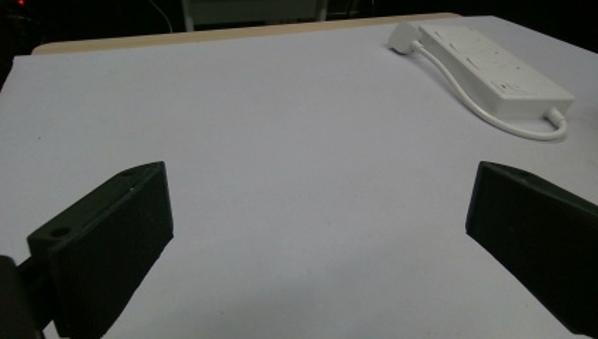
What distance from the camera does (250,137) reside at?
0.857ft

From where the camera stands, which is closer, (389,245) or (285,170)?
(389,245)

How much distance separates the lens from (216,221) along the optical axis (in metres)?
0.197

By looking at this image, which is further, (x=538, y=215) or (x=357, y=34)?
(x=357, y=34)

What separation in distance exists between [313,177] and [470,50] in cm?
31.2

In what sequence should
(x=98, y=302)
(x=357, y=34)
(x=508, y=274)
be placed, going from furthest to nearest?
(x=357, y=34)
(x=508, y=274)
(x=98, y=302)

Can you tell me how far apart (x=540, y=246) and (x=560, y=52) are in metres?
0.592

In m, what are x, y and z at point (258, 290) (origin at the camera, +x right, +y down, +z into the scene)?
(-0.022, 0.066, 0.166)

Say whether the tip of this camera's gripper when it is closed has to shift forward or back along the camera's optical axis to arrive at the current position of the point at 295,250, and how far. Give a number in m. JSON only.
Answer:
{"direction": "forward", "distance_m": 0.074}

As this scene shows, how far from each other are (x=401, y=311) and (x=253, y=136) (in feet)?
0.567

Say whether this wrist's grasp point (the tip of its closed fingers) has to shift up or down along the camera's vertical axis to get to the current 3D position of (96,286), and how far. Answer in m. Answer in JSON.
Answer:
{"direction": "down", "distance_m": 0.022}

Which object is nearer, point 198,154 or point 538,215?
point 538,215

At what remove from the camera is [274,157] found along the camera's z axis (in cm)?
24.5

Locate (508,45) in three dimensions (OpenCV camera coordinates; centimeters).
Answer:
(34.3, -20.3, 49.7)

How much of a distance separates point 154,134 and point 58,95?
12.2cm

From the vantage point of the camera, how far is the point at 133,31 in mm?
1453

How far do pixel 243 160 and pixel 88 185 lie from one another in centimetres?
10.9

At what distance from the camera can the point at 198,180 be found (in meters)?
0.221

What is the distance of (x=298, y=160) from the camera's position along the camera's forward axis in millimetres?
245

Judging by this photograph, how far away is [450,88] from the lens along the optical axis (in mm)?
366

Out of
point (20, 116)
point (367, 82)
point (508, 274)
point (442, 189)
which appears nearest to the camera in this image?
point (508, 274)

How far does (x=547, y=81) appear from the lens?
0.343m

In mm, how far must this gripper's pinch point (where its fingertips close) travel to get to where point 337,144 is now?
156

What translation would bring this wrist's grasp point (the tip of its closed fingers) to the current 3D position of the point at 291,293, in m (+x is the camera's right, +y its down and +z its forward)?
(-0.014, 0.065, 0.055)

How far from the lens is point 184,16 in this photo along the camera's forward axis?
1456 mm

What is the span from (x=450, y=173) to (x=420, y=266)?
98 mm

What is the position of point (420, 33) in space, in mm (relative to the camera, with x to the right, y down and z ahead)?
(179, -200, 447)
